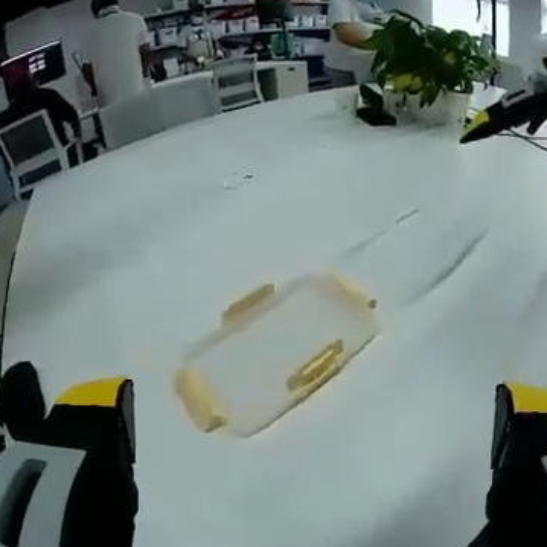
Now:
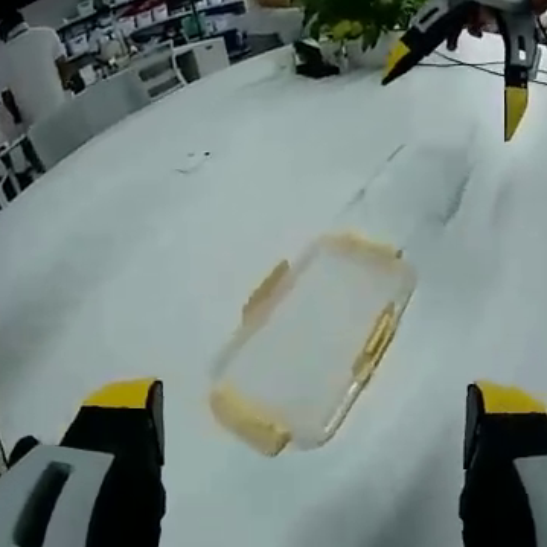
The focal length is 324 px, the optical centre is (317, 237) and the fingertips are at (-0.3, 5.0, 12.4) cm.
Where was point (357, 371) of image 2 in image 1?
[292, 387]
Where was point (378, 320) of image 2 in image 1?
[322, 352]
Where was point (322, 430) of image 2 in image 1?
[251, 425]
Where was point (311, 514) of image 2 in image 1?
[233, 489]
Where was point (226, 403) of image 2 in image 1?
[187, 381]
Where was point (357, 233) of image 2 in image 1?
[340, 276]
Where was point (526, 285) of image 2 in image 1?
[481, 361]
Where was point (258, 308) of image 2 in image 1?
[237, 316]
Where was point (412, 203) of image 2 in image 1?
[405, 264]
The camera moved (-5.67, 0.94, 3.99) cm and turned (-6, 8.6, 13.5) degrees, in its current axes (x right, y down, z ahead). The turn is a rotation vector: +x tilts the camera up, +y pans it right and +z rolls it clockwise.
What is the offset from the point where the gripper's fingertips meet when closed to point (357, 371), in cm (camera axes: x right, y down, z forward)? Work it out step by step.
Match in image 1: (292, 387)
Lens distortion: large, but it mostly cancels out here
With the camera's turn undone = (292, 387) rotated by (6, -8.6, -13.5) degrees = (276, 357)
Disparity in x = 276 - 357 = -81 px
Pixels from centre = 276 - 317 = -41 px
Depth = (focal length · move right - pixels from centre · move ahead) / disparity = (324 · (-5.67) - (-41) · 3.99) / (-81) = (-1837.08 - (-163.59)) / (-81) = -1673.49 / (-81) = 20.7 cm
Right of the camera ≈ 2.8 cm
Down from the camera ≈ 9.2 cm
From the fingertips = (right, down, depth) - fingertips = (2.8, 9.2, 20.7) - (-0.3, 5.0, 12.4) = (3.1, 4.2, 8.3) cm
Is that point where the fingertips would close? no
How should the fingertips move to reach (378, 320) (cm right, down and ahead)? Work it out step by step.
Match in image 1: (322, 352)
Lens distortion: small
With the camera's turn undone = (322, 352) rotated by (6, -8.6, -13.5) degrees = (296, 317)
Disparity in x = 296 - 378 = -82 px
Pixels from centre = 296 - 317 = -21 px
Depth = (focal length · move right - pixels from centre · move ahead) / disparity = (324 · (-5.67) - (-21) · 3.99) / (-82) = (-1837.08 - (-83.79)) / (-82) = -1753.29 / (-82) = 21.4 cm
Right of the camera ≈ 4.2 cm
Down from the camera ≈ 5.8 cm
From the fingertips = (right, down, depth) - fingertips = (4.2, 5.8, 21.4) - (-0.3, 5.0, 12.4) = (4.5, 0.8, 9.0) cm
Is that point where the fingertips would close? no
